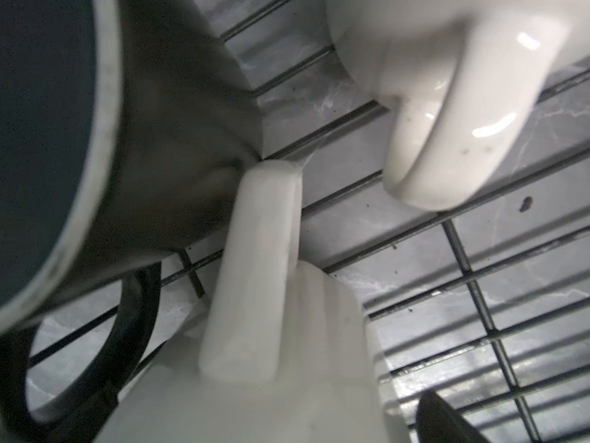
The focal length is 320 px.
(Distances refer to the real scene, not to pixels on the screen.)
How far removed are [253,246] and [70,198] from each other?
0.039 m

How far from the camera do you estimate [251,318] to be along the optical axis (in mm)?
63

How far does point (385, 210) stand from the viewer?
0.510ft

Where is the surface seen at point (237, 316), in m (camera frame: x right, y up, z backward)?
(-0.012, -0.018, -0.063)

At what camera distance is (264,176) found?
8.2 centimetres

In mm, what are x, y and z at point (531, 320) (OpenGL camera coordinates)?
(110, -44, -157)

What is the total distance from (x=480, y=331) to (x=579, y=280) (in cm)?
4.8

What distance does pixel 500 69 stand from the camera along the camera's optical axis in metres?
0.061

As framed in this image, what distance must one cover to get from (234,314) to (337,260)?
100mm

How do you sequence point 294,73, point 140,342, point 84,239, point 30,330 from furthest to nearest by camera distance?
point 294,73 > point 140,342 > point 30,330 > point 84,239

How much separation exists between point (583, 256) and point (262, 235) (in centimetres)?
16.1

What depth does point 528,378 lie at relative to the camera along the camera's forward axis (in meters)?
0.161

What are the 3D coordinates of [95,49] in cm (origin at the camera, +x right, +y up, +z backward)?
(-2.4, 1.9, -3.6)

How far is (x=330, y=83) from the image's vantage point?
15.0cm

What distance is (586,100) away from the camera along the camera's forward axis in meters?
0.149

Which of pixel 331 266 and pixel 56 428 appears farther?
pixel 331 266

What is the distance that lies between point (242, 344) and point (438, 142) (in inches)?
2.18

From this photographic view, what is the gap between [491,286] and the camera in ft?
0.516

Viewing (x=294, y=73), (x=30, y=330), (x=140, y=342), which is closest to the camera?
(x=30, y=330)

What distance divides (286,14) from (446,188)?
0.382ft

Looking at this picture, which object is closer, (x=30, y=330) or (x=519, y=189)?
(x=30, y=330)

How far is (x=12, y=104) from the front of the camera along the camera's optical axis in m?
0.038

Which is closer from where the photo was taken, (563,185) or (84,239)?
(84,239)
